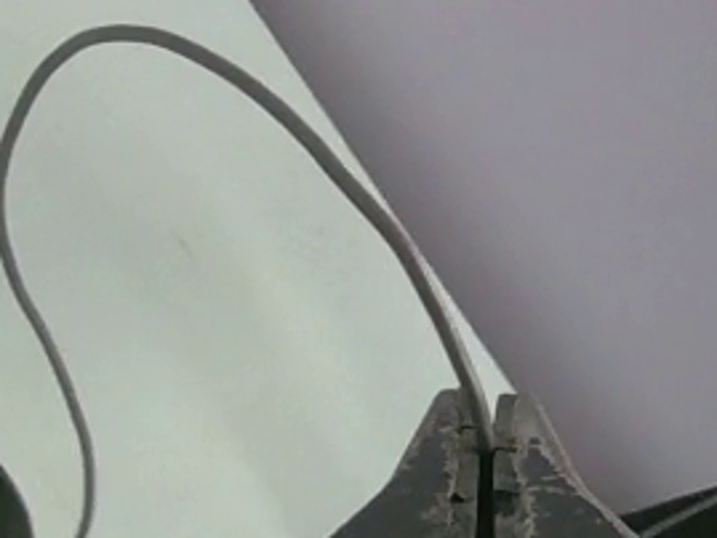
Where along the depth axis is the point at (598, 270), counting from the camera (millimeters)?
960 millimeters
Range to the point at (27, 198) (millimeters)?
740 millimeters
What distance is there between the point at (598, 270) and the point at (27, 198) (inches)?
18.3 inches
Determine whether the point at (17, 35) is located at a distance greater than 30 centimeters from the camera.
Yes
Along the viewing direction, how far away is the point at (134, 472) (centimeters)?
66.7 centimeters
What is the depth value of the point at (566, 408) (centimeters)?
100.0 centimeters
